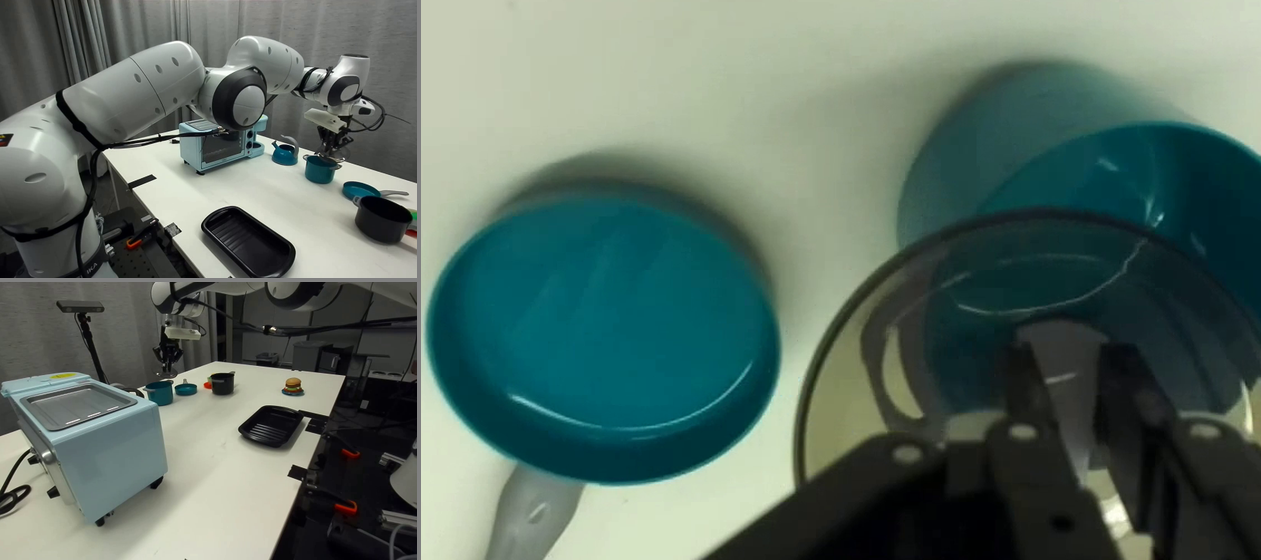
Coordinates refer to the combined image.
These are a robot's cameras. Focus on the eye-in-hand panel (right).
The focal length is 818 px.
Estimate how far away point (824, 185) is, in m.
0.285
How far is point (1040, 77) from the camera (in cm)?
26.3
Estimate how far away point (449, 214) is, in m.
0.270
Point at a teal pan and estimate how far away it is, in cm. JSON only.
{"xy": [604, 331], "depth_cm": 29.5}
